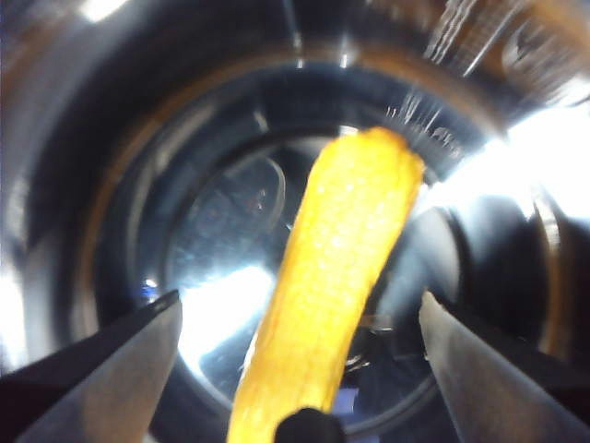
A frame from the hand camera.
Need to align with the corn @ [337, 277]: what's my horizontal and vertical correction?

11 mm to the right, 8 mm up

